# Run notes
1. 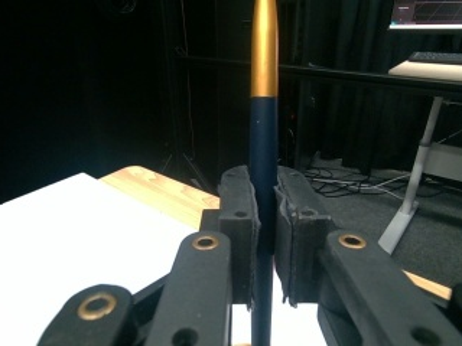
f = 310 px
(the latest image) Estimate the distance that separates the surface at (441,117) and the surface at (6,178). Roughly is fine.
It's about 6 feet.
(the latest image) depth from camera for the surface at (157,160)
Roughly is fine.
5 feet.
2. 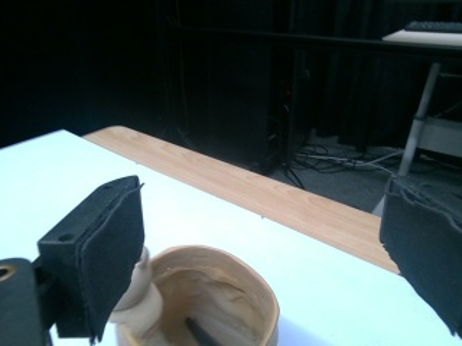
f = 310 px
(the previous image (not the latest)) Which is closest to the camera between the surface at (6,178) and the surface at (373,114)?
The surface at (6,178) is nearer the lens.
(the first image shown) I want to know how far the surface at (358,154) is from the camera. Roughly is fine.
Maybe 6 feet.
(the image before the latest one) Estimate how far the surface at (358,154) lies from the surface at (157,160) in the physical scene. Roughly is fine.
Just about 4 feet.
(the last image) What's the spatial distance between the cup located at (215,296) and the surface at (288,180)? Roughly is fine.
That's roughly 5 feet.
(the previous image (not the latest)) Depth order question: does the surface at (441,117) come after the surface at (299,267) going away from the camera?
yes
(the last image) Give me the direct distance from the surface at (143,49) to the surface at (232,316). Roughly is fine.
Approximately 4 feet.
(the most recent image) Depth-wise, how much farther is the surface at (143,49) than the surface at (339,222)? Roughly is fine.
It's 3 feet deeper.
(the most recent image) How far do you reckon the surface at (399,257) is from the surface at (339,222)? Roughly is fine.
1 foot or so.
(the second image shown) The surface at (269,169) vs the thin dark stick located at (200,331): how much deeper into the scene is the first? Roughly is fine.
The surface at (269,169) is farther by 5 feet.
